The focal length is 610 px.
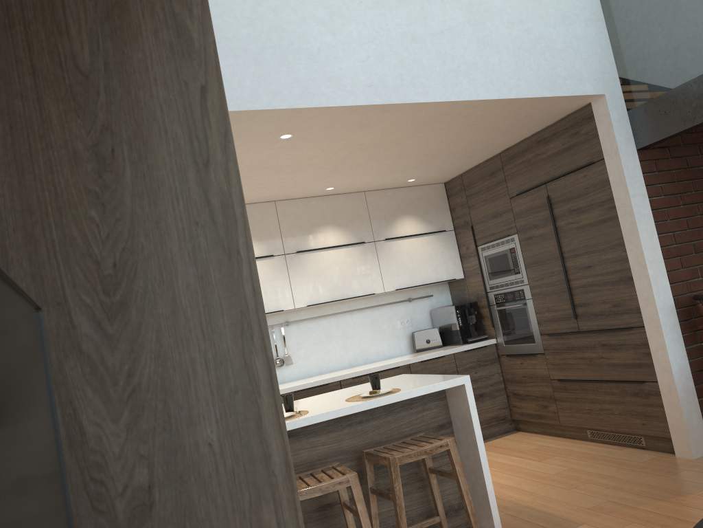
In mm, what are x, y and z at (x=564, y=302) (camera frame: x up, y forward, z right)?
(-291, 4655, 1630)

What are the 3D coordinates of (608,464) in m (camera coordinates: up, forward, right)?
(-1.33, 4.04, 1.71)

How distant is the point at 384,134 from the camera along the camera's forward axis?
13.0 feet

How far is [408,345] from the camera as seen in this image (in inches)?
231

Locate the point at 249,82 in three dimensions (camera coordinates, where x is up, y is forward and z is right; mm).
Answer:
(922, 3102, -519)

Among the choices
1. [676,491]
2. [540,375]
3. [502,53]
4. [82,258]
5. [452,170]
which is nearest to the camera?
[82,258]

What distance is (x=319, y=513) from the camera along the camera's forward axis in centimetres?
311

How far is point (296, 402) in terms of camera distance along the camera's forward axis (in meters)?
3.62

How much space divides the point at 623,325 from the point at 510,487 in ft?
4.39

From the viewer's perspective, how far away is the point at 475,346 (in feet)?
17.9

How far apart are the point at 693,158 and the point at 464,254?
6.99ft

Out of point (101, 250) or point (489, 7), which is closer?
point (101, 250)

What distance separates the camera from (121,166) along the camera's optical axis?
1.78 feet

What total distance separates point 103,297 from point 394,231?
17.0 feet

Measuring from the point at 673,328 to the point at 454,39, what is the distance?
230 cm

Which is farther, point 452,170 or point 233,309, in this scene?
point 452,170

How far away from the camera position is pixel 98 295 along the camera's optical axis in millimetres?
519

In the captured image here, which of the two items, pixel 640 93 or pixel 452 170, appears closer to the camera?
pixel 640 93

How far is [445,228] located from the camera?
19.2 feet

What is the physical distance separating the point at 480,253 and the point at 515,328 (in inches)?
63.3

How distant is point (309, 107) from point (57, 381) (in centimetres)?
286

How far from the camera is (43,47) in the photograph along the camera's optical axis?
0.53m

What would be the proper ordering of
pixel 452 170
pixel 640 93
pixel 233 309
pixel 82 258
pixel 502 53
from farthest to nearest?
pixel 452 170
pixel 640 93
pixel 502 53
pixel 233 309
pixel 82 258
